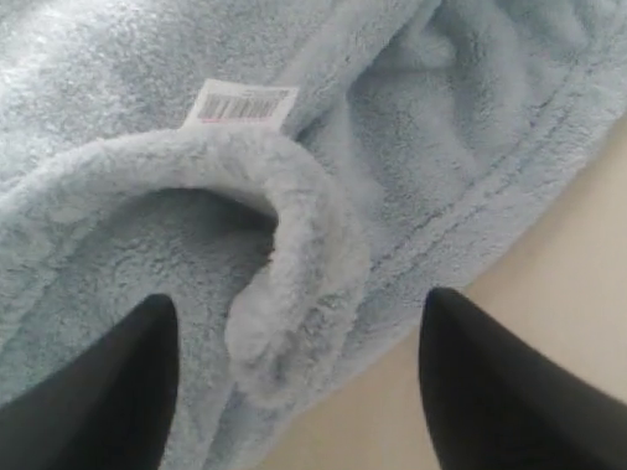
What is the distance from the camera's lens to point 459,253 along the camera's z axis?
0.200m

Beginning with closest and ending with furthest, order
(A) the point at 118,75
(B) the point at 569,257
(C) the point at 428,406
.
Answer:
(C) the point at 428,406 < (A) the point at 118,75 < (B) the point at 569,257

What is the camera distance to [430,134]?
0.683 feet

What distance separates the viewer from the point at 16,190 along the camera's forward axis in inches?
5.45

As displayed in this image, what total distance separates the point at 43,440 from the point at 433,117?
0.564ft

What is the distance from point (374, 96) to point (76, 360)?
0.150m

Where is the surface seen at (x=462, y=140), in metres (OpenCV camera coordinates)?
(0.051, -0.033, 0.210)

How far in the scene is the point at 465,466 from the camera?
101 mm

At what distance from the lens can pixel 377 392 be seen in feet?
0.646

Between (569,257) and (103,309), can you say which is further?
(569,257)

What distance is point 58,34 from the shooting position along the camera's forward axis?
190mm

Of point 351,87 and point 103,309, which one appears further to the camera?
point 351,87

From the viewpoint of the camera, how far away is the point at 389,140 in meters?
0.207

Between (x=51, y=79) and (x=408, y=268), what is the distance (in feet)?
0.413

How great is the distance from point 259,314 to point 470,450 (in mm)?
54

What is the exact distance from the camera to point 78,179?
5.32 inches

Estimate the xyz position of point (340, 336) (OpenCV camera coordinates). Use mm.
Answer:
(7, 25, 155)

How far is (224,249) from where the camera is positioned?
154mm

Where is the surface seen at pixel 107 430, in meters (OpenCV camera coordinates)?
(-0.026, 0.025, 0.079)

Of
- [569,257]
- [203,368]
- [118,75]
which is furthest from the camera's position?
[569,257]

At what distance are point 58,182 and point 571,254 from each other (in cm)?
16.5

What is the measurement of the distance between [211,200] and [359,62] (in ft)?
0.227

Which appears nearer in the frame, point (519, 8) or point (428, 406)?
point (428, 406)
